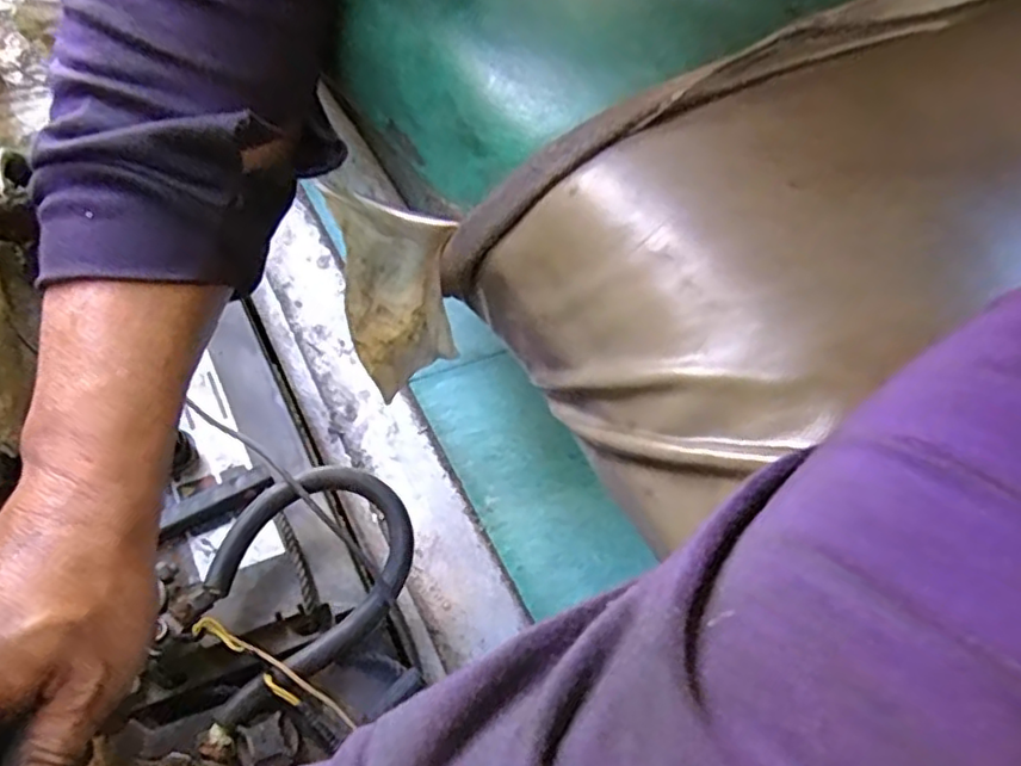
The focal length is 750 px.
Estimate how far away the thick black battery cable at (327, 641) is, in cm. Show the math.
Edges: (370, 474), (229, 733)
Real span ≈ 16.8 cm
Span in pixels = √((370 − 229)² + (733 − 474)²) = 295 px
Depth = focal length × real span / span in pixels = 750 × 16.8 / 295 = 42.7 cm
